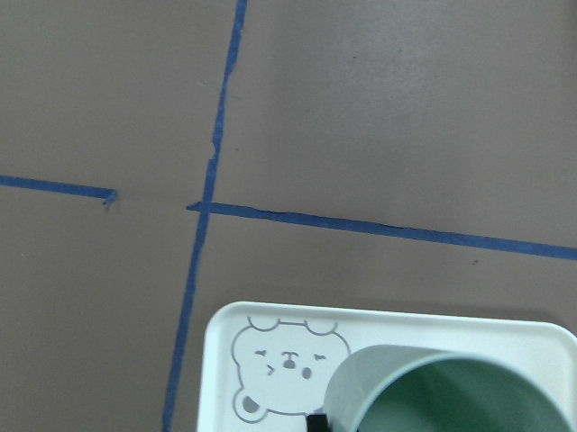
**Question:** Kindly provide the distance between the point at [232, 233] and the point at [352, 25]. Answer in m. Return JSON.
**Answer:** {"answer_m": 0.224}

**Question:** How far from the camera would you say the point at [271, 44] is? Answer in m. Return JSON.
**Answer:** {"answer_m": 0.396}

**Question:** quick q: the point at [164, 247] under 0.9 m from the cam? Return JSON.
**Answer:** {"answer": true}

